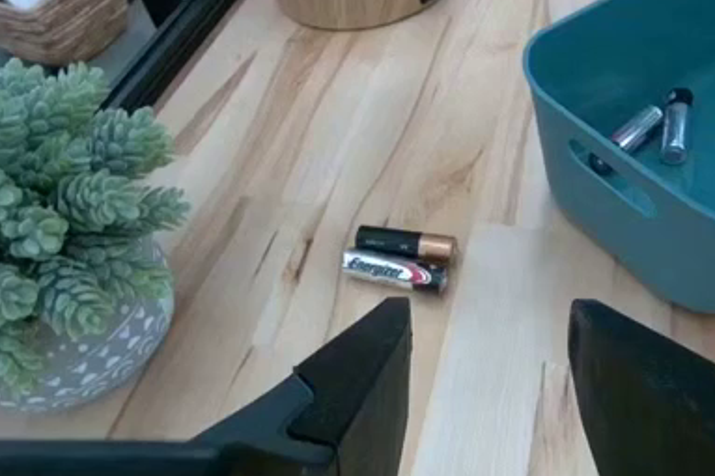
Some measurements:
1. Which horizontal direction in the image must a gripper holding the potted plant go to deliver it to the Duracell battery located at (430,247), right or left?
Right
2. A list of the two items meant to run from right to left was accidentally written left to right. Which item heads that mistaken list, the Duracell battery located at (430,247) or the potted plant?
The potted plant
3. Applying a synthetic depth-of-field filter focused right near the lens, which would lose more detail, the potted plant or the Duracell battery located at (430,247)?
The Duracell battery
